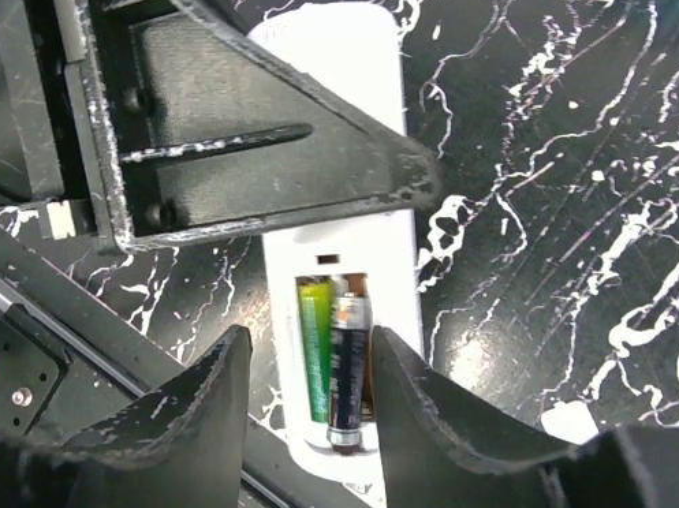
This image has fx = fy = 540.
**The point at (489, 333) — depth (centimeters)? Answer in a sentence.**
In camera coordinates, the point at (489, 333) has a depth of 34.3cm.

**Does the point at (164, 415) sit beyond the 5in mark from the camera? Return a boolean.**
False

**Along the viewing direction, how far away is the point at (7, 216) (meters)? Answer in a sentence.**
The depth of the point at (7, 216) is 0.414m.

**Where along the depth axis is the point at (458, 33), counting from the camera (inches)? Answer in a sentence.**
Looking through the camera, the point at (458, 33) is about 14.5in away.

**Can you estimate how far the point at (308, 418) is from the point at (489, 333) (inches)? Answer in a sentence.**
The estimated distance from the point at (308, 418) to the point at (489, 333) is 8.3in.

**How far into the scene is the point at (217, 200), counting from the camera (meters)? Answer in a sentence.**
The range from the camera to the point at (217, 200) is 0.145m.

